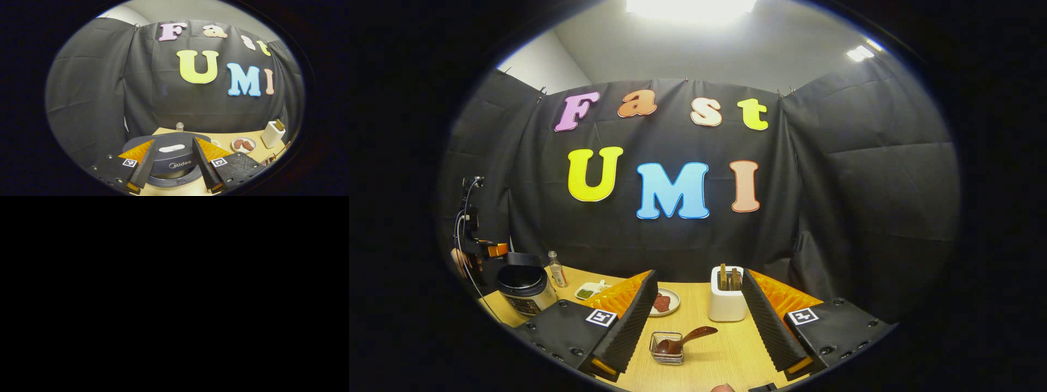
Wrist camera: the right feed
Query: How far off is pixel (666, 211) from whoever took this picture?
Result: Roughly 0.838 meters.
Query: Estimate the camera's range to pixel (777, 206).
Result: Roughly 0.893 meters.
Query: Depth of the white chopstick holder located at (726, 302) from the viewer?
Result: Roughly 0.412 meters.
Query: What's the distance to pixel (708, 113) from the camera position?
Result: Roughly 0.917 meters.
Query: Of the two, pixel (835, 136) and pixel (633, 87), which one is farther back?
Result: Pixel (633, 87).
